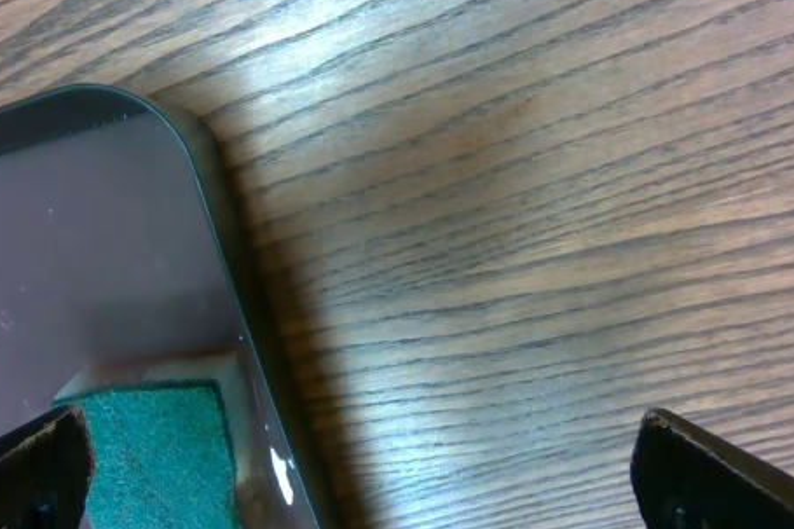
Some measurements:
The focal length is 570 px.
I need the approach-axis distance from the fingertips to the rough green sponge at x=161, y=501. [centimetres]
5.4
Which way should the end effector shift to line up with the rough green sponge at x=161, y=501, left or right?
left
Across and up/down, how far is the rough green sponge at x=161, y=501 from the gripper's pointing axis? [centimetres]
left by 6.3, down by 8.1
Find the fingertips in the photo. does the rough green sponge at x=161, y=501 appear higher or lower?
lower
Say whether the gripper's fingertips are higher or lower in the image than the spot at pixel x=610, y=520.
higher
